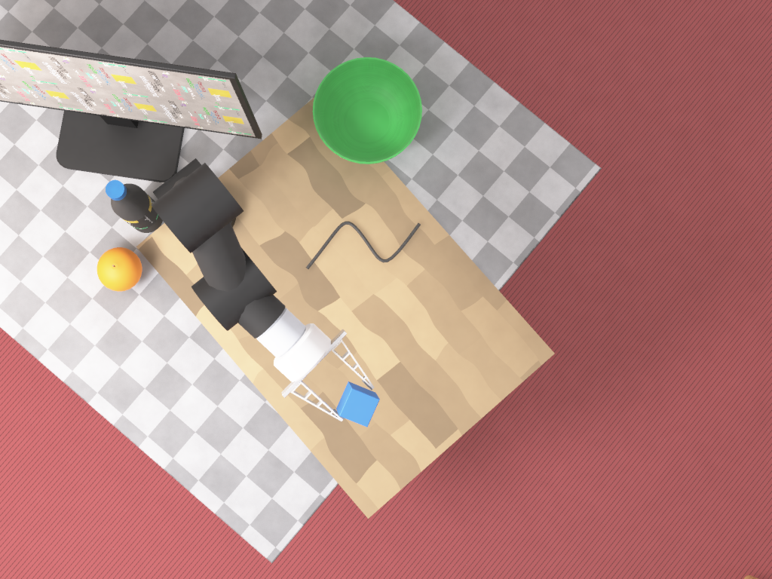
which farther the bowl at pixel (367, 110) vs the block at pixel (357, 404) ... The bowl
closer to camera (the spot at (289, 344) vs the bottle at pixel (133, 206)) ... The spot at (289, 344)
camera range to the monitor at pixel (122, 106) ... 1.77 meters
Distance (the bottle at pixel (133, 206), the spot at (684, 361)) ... 1.37 meters
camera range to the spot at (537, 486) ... 2.47 meters
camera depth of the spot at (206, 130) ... 1.84 meters
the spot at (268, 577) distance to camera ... 2.45 meters
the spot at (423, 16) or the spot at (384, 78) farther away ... The spot at (423, 16)
